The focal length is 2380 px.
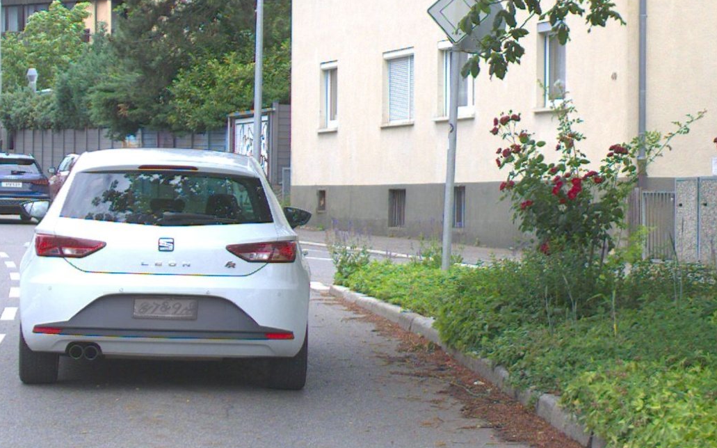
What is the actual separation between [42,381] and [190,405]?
38.6 inches

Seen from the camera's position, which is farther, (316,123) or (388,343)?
(316,123)

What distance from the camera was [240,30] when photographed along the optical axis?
5816cm

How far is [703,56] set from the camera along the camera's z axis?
116 ft

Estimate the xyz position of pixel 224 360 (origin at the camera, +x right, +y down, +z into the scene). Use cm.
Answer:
(-75, 76, 1333)

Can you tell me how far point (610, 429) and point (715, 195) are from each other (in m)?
21.9

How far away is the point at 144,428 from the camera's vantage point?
39.7 feet

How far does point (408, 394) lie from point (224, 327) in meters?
1.57

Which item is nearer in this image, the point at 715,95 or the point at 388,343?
the point at 388,343

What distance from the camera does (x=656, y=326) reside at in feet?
45.9

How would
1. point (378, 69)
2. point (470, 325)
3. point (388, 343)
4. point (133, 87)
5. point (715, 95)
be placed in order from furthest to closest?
point (133, 87)
point (378, 69)
point (715, 95)
point (388, 343)
point (470, 325)

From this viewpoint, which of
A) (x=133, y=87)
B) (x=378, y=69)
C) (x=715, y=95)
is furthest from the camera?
(x=133, y=87)

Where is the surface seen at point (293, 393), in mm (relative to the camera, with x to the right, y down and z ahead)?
(-380, 989, 14052)

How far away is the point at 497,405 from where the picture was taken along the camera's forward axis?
13.8 meters

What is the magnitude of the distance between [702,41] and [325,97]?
16.1 meters

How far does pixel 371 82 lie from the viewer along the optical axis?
47.5 metres

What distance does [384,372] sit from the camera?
15977 mm

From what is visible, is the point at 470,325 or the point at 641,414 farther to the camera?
the point at 470,325

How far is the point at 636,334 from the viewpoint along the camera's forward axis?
13.7 m

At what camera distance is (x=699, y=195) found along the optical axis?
3339 centimetres

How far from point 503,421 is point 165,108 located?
46.6 m

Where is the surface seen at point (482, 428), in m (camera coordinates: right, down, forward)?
(0.66, 1.08, 12.80)

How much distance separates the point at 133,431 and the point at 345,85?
37.6m
